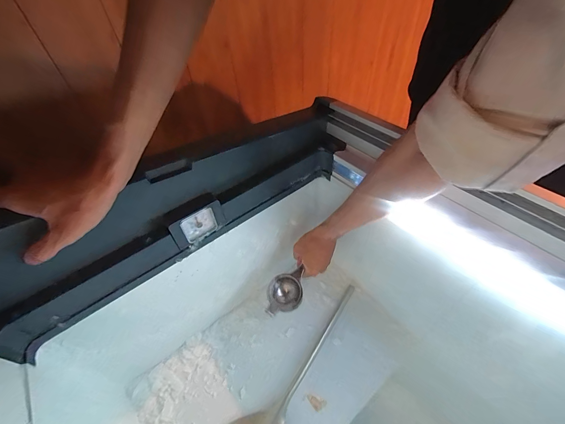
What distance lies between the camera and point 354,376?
518mm

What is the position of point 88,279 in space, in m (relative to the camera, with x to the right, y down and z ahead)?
(-0.243, 0.085, 0.335)

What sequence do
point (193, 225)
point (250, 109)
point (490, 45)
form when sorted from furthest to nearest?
point (250, 109) → point (193, 225) → point (490, 45)

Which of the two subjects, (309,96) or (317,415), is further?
(309,96)

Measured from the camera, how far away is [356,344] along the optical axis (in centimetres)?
55.5

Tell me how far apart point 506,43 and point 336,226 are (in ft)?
0.967

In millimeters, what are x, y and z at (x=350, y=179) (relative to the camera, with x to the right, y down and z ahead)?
(122, -59, 483)

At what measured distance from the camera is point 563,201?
39.7 cm

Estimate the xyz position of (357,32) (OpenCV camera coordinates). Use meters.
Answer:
(0.207, -0.495, 0.745)

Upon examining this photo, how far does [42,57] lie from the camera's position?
1.312ft

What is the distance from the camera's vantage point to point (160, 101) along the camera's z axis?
287mm

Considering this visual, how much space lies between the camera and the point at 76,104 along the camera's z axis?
1.437ft

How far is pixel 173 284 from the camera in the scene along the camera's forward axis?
1.431ft

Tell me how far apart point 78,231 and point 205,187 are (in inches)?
6.55

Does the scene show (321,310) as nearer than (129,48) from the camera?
No

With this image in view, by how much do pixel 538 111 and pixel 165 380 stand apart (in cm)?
64.8

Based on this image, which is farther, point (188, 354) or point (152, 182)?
point (188, 354)

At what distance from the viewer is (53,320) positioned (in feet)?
1.085

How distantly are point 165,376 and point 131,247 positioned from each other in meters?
0.316

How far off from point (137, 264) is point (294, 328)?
1.145 ft

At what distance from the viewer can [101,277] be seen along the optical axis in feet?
1.123

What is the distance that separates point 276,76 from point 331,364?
0.651m

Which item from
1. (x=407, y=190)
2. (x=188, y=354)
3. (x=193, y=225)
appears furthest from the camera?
(x=188, y=354)
